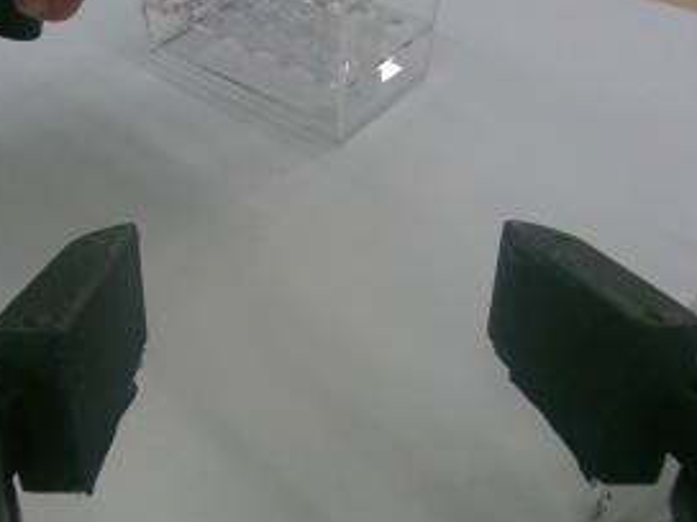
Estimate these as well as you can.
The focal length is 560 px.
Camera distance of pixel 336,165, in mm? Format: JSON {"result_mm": 278}
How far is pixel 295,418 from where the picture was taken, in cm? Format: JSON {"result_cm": 19.1}
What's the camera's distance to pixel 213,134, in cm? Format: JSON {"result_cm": 29.0}
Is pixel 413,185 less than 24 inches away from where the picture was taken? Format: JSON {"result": true}
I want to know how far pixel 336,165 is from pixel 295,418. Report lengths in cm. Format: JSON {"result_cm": 13.4}
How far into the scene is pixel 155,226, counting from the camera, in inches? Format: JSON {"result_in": 9.6}
